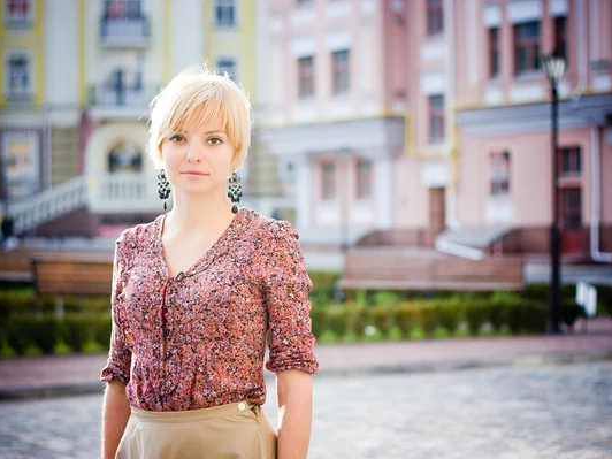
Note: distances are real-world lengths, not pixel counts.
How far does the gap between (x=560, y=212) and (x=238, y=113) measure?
91.5 ft

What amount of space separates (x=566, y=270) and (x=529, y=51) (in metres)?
7.41

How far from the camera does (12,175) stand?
138 feet

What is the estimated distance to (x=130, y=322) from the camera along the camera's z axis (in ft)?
9.19

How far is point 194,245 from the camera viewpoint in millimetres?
2804

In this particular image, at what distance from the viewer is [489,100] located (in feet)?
104

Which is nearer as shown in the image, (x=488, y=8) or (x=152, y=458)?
(x=152, y=458)

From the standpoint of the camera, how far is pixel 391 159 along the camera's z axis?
35.5 metres

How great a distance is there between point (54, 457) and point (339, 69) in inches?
1209

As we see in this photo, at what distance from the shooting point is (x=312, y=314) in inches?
539

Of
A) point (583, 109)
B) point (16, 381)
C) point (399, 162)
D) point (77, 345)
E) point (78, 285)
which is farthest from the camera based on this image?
point (399, 162)

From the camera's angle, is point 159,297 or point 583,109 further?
point 583,109

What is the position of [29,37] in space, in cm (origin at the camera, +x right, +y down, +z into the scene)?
(-1023, -710, 4202)

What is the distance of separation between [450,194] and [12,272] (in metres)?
16.5

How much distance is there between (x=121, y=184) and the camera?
4065 cm

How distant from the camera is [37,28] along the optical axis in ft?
138

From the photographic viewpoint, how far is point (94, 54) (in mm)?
42114

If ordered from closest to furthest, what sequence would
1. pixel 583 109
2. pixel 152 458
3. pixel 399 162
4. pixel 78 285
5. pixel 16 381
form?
pixel 152 458 → pixel 16 381 → pixel 78 285 → pixel 583 109 → pixel 399 162

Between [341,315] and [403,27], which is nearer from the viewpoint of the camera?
[341,315]

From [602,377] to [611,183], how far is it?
18573 millimetres

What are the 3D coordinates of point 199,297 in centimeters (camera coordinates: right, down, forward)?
(-25, 16, 269)

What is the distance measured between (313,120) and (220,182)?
34.5 m

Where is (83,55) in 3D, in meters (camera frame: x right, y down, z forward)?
(-8.25, -6.44, 42.11)
